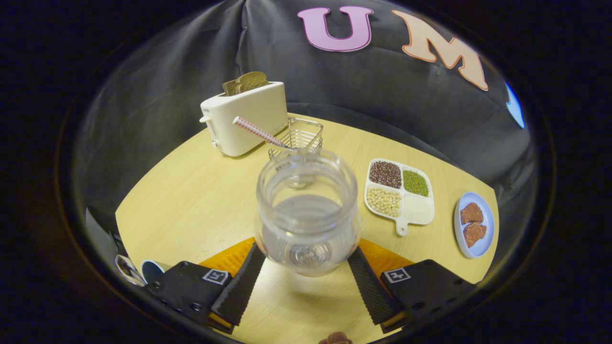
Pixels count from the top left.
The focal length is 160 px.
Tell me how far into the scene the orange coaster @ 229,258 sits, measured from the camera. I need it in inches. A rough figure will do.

The depth is 4 in.

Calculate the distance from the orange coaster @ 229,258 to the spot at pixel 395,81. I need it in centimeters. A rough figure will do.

Best guess: 62 cm.

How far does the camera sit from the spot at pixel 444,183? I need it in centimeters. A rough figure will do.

About 28 cm from the camera.

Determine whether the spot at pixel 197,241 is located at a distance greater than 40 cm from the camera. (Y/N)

N

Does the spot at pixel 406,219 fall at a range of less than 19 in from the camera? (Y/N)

Y

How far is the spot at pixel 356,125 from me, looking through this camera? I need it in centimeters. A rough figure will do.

The depth is 60 cm.

